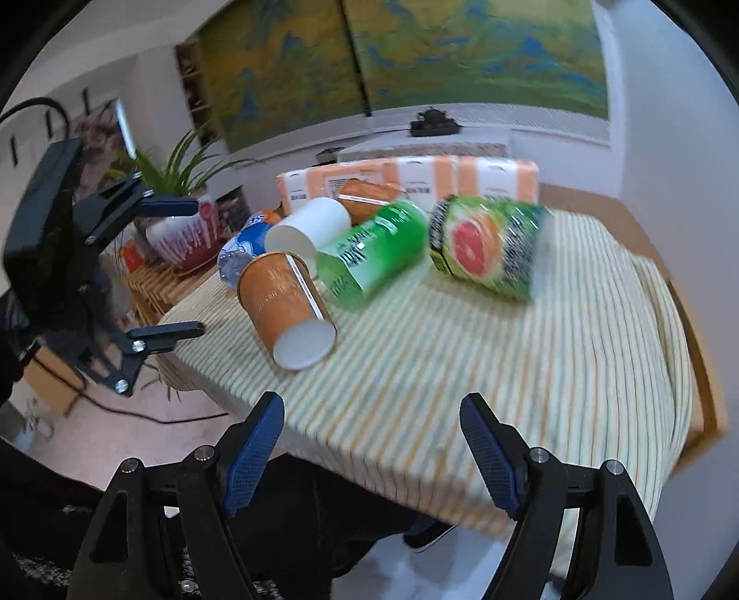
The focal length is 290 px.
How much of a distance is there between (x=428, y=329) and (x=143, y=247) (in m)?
0.877

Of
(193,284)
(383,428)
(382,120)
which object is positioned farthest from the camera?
(382,120)

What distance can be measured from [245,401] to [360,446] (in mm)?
107

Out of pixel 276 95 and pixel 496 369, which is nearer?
pixel 496 369

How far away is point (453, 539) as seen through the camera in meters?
0.566

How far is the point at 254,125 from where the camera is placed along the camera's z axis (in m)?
1.825

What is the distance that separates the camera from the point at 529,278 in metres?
0.191

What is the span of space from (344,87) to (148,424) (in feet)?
7.646

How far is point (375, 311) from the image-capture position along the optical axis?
26.1 cm

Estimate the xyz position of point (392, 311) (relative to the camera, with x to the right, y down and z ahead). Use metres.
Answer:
(0.020, -0.008, 0.257)

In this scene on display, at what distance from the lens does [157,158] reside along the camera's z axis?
155.5cm

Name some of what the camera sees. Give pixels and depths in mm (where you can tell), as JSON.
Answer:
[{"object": "blue-labelled water bottle", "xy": [243, 249]}, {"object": "potted plant", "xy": [185, 226], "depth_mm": 413}, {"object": "orange paper cup", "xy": [287, 307], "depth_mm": 202}, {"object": "green grapefruit can", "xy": [490, 245], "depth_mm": 201}, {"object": "striped tablecloth", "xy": [508, 351], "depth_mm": 199}, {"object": "white paper cup", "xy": [310, 229], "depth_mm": 286}]

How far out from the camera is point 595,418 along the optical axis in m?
0.138

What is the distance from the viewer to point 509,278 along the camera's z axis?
0.200 meters

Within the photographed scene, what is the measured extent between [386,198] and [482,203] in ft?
0.544

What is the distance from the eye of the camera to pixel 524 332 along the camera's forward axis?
0.208m

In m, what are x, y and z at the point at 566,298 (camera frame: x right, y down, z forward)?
(0.186, -0.020, 0.224)

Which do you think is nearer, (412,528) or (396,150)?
(412,528)
